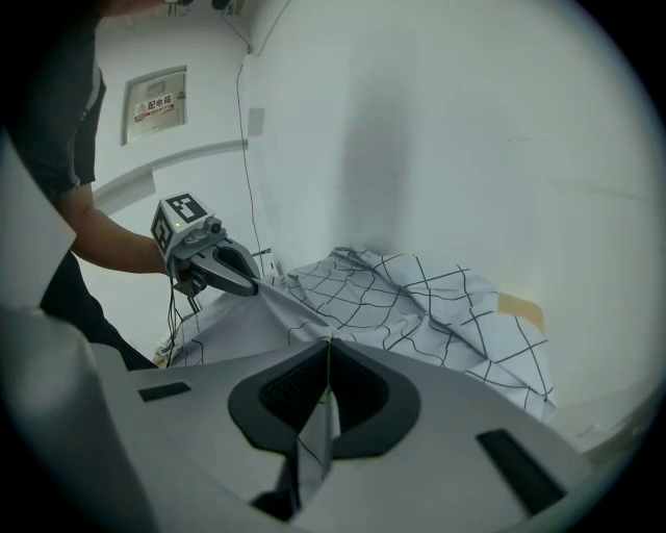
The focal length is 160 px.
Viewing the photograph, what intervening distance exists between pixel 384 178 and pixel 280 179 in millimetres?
656

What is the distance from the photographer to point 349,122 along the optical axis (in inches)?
14.90

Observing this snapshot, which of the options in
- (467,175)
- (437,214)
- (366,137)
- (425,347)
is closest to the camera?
(425,347)

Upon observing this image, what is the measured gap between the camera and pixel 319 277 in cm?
43.1

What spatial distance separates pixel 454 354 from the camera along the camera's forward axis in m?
0.171

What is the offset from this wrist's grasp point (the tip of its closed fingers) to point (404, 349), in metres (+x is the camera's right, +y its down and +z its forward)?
(0.108, 0.067, 0.091)

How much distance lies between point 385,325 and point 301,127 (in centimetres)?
77.2

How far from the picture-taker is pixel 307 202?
689 mm

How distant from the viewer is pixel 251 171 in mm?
946

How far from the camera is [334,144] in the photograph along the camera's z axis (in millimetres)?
453

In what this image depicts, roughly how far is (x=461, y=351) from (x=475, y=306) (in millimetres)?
72

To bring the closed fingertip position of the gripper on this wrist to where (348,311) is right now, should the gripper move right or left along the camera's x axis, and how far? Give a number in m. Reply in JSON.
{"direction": "right", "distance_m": 0.035}

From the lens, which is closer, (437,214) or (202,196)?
(437,214)

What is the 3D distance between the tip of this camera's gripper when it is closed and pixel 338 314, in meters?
0.186

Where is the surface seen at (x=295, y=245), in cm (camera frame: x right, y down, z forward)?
(-22.6, -11.8, 90.7)

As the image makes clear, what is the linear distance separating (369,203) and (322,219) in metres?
0.258

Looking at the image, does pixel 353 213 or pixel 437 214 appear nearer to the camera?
pixel 437 214

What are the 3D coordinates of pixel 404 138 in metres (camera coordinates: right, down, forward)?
(0.168, -0.300, 0.296)

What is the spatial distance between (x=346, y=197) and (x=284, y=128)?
0.544 metres

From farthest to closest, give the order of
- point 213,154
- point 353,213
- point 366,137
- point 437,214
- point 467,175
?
1. point 213,154
2. point 353,213
3. point 366,137
4. point 437,214
5. point 467,175

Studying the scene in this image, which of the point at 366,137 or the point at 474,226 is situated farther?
the point at 366,137

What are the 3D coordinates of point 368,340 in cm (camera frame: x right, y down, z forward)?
(5.3, 11.3, 21.8)

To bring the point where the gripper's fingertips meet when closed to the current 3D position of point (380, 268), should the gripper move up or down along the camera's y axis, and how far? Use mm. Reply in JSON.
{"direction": "up", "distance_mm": 46}

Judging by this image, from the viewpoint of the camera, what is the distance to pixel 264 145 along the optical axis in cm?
83.2

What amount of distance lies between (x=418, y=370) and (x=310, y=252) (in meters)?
0.764

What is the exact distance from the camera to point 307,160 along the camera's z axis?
0.587 metres

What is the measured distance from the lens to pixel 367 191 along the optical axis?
436 millimetres
